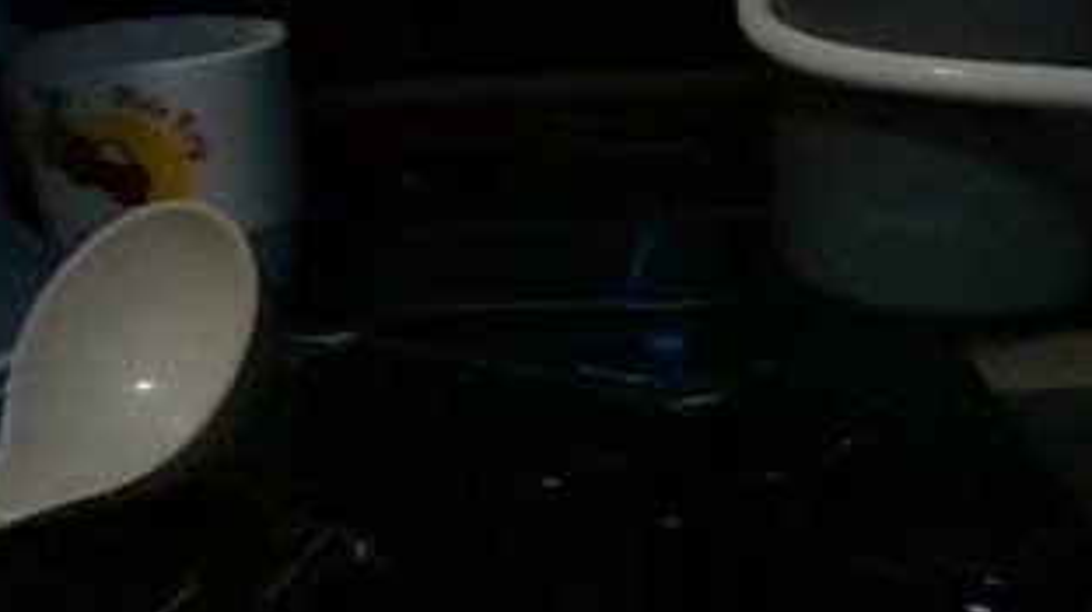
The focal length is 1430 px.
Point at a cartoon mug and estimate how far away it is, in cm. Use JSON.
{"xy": [134, 110], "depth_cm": 41.9}
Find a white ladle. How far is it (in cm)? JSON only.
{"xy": [141, 326], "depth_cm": 34.0}
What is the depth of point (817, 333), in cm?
43.8
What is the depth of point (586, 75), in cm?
52.7
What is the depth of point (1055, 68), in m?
0.40
